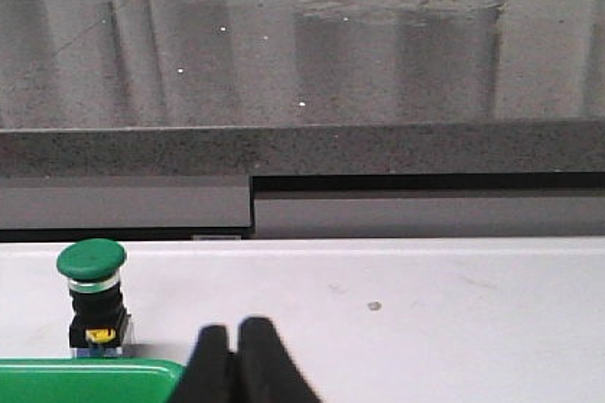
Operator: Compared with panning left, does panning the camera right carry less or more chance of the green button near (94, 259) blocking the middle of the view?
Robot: less
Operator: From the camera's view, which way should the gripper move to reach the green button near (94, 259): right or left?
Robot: left
